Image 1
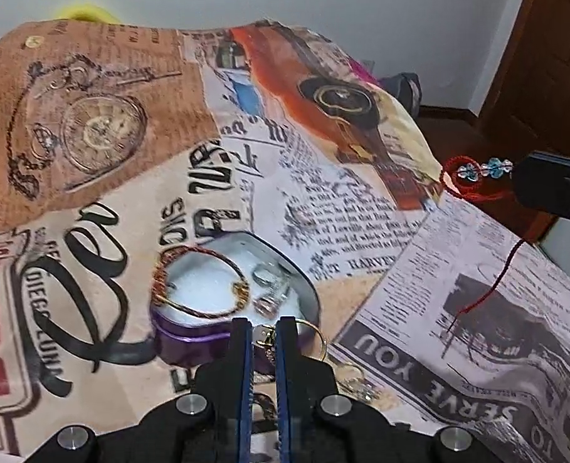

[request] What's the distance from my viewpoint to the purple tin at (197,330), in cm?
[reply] 19.9
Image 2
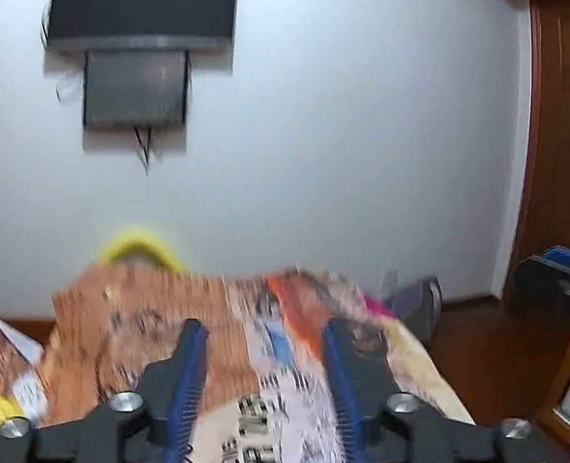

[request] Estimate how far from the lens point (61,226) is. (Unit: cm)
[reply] 137.0
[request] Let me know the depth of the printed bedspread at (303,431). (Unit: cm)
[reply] 47.6
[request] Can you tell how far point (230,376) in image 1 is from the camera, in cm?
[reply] 9.0
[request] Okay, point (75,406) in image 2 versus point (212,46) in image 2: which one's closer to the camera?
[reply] point (75,406) in image 2
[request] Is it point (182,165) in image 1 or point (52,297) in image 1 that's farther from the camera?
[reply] point (182,165) in image 1
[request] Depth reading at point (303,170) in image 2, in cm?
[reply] 163.0
